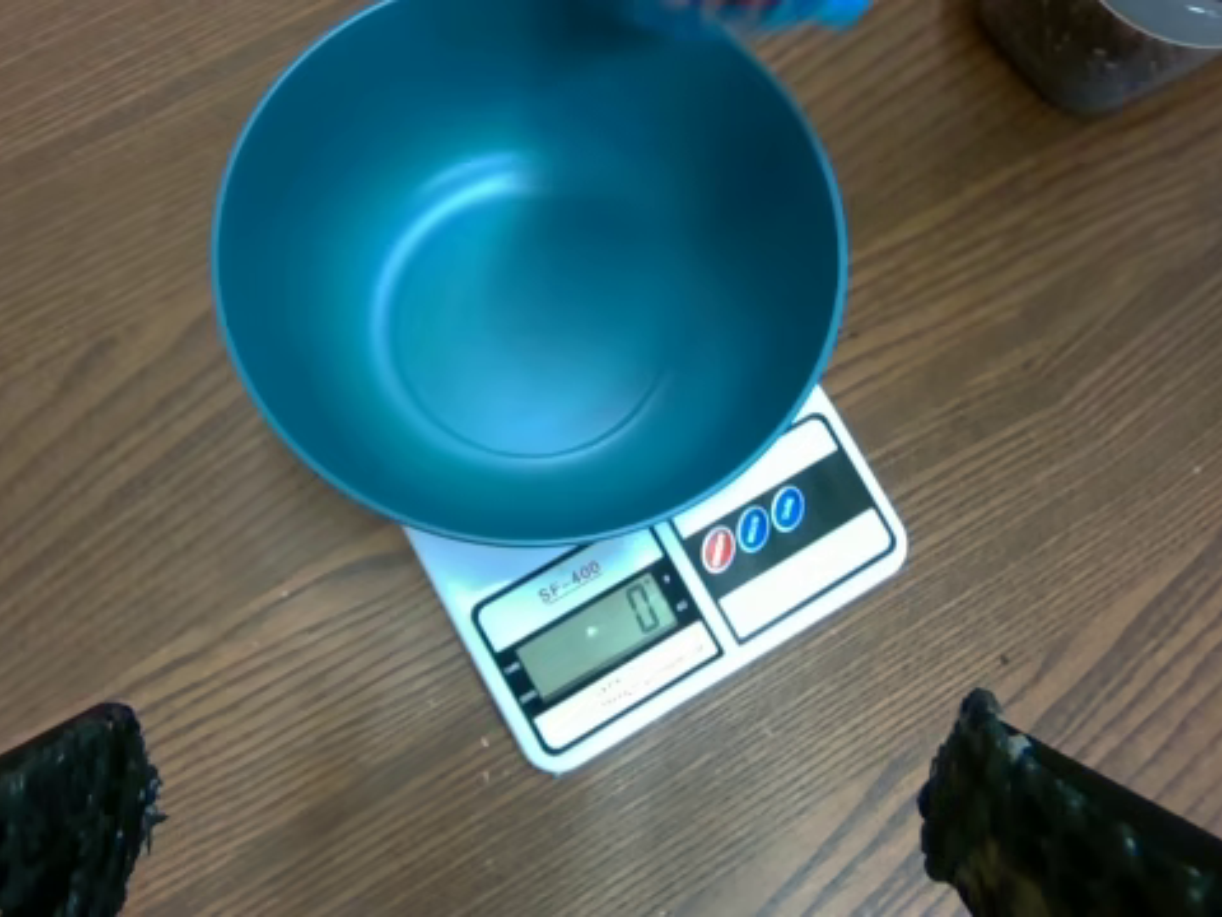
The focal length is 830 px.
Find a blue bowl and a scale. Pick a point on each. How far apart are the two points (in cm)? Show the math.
Blue bowl: pixel (533, 233), depth ≈ 29.5 cm
Scale: pixel (607, 625), depth ≈ 27.7 cm
Offset in the image plane ≈ 13.8 cm
Depth offset = 29.5 - 27.7 = 1.8 cm
Straight-line distance = sqrt(offset in the image plane^2 + depth offset^2) = sqrt(13.8^2 + 1.8^2) = 13.9 cm
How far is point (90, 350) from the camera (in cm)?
31.5
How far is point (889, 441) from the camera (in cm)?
31.4
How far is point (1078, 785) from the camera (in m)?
0.074
